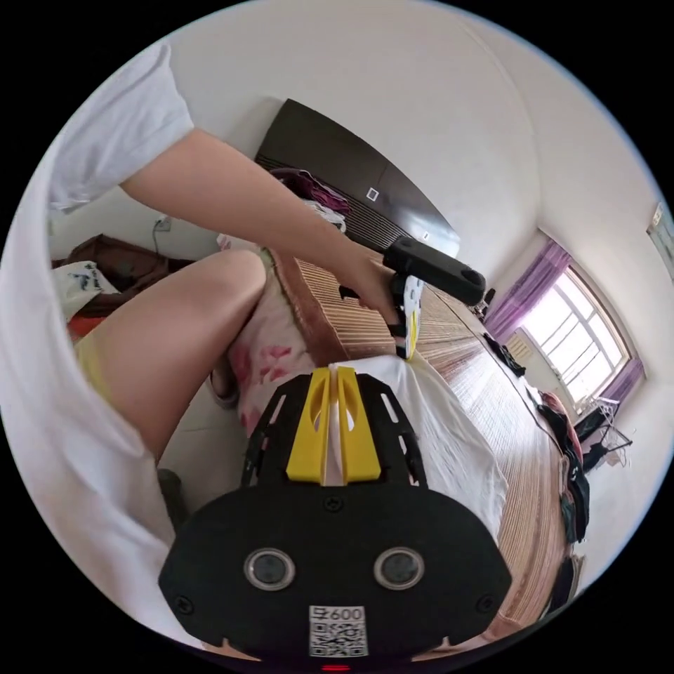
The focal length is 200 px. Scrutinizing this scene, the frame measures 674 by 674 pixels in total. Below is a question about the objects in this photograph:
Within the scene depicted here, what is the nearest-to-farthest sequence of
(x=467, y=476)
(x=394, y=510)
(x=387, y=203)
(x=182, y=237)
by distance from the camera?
(x=394, y=510)
(x=467, y=476)
(x=182, y=237)
(x=387, y=203)

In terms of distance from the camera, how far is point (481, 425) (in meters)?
0.455

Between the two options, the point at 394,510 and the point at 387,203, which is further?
the point at 387,203

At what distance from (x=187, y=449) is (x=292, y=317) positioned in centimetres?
75.3

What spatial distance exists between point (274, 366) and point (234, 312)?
0.129 metres

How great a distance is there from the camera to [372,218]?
1.410 m

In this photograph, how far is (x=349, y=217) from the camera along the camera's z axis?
4.316 feet

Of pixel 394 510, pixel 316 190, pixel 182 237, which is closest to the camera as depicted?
pixel 394 510

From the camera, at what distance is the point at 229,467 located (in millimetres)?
663

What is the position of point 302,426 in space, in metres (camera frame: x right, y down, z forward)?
(-0.013, 0.032, 0.077)

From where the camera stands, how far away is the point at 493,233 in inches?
91.16

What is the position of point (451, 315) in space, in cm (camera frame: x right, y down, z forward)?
(75.8, -20.1, 113.3)

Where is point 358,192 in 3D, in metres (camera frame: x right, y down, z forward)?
(0.186, -1.144, 1.195)

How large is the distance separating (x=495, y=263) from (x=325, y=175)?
4062 millimetres

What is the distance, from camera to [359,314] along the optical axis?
51.5cm

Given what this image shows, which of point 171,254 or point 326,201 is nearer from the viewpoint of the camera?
point 326,201

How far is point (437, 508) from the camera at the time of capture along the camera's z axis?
0.040m

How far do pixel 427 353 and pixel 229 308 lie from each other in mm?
540

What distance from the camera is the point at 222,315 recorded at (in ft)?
1.029

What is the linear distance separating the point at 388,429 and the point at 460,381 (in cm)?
63.2

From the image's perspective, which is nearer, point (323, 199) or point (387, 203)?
point (323, 199)

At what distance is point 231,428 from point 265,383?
2.081 ft

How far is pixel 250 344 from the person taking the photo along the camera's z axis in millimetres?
394
